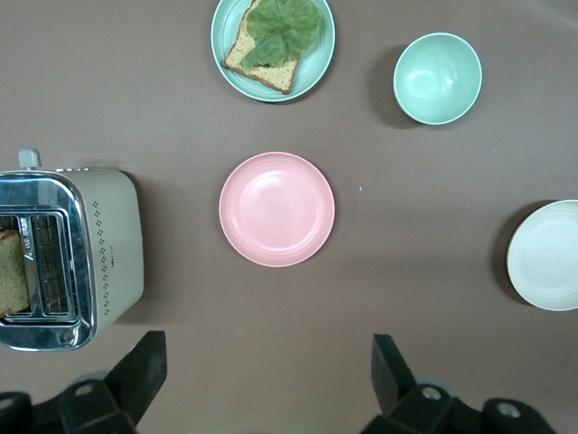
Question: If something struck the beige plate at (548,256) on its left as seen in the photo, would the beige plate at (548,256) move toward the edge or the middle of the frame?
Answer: the edge

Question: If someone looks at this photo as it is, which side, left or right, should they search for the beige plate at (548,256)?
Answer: right

